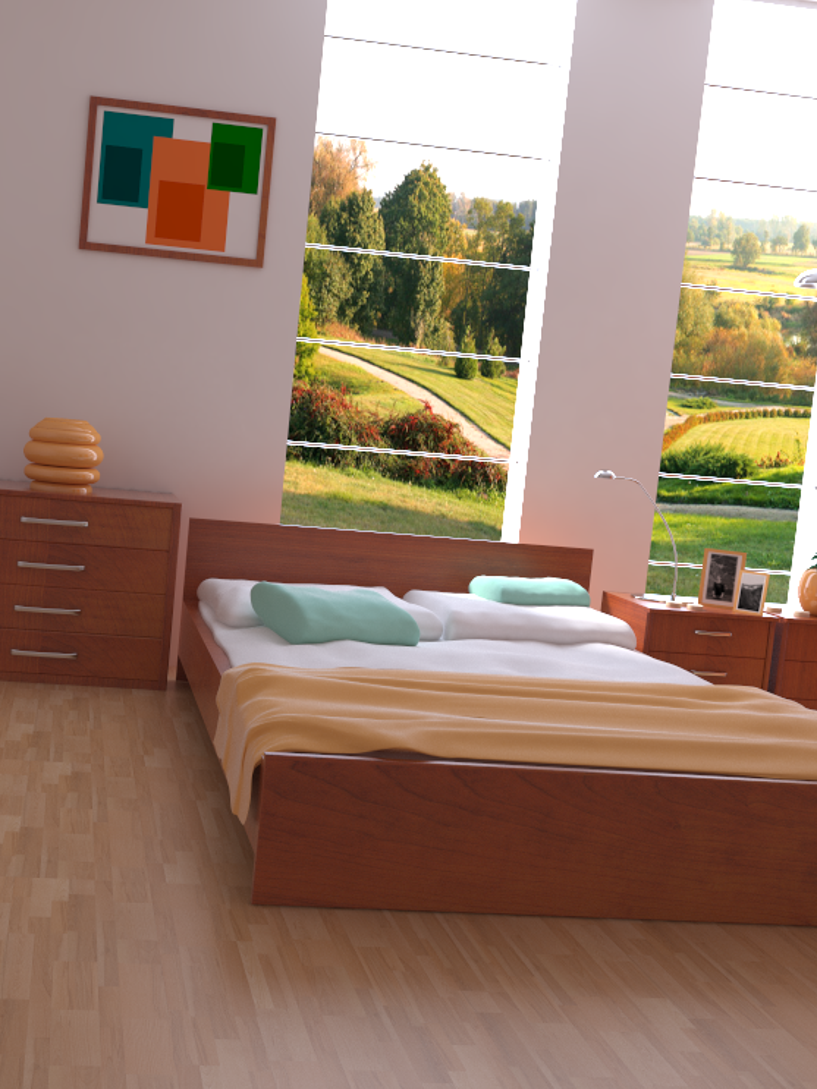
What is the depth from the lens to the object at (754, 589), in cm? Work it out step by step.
Edge pixels: (755, 570), (749, 612)
Actual span parallel to the image plane: about 13.8 cm
Apparent span = sqrt((755 - 749)^2 + (612 - 570)^2) = 42 px
Focal length: about 1300 px
Distance = focal length * actual span / apparent span = 1300 * 13.8 / 42 = 427.1 cm
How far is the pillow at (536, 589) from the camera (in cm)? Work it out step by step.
Edge pixels: (469, 589), (588, 593)
Actual span parallel to the image plane: about 39.5 cm
Apparent span = sqrt((588 - 469)^2 + (593 - 589)^2) = 119 px
Distance = focal length * actual span / apparent span = 1300 * 39.5 / 119 = 431.5 cm
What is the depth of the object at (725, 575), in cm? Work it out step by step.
Edge pixels: (725, 550), (717, 607)
Actual span parallel to the image plane: about 19.3 cm
Apparent span = sqrt((725 - 717)^2 + (607 - 550)^2) = 58 px
Distance = focal length * actual span / apparent span = 1300 * 19.3 / 58 = 432.6 cm
